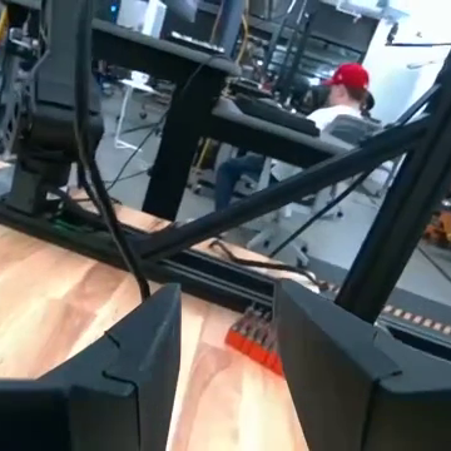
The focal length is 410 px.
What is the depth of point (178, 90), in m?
0.78
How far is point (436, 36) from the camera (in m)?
4.14
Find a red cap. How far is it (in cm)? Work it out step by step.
Pixel: (351, 75)
Edge pixels: (335, 73), (368, 77)
Size in the image = sqrt((368 - 335)^2 + (77 - 73)^2) = 33 px
Physical size: about 17.4 cm
Distance = focal length * physical size / size in the image = 410 * 17.4 / 33 = 216.2 cm
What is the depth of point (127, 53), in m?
0.76
